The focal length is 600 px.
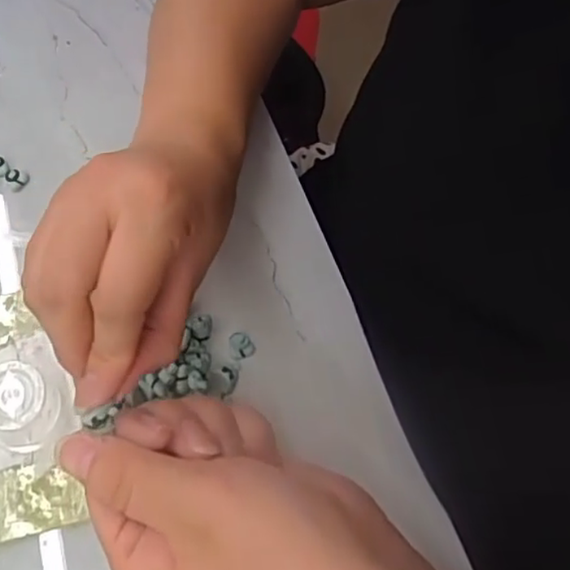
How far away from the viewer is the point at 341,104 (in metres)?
0.840

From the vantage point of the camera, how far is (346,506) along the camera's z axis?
0.233 m

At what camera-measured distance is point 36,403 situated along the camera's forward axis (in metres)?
0.251

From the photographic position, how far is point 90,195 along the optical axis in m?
0.209

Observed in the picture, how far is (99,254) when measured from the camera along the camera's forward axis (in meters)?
0.202

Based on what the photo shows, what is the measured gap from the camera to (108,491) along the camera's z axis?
0.214 metres

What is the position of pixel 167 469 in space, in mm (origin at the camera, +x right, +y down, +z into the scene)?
(-41, 58, 214)

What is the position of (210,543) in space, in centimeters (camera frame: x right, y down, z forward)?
(-2.6, 7.7, 20.9)

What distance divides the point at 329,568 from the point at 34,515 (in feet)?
0.445

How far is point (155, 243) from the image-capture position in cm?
20.6

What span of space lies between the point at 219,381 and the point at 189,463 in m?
0.088

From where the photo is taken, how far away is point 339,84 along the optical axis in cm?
82.5

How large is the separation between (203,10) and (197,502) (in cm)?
23.5

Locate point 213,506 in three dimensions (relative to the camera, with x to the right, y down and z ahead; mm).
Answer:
(-26, 67, 211)

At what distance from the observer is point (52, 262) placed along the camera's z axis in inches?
8.07
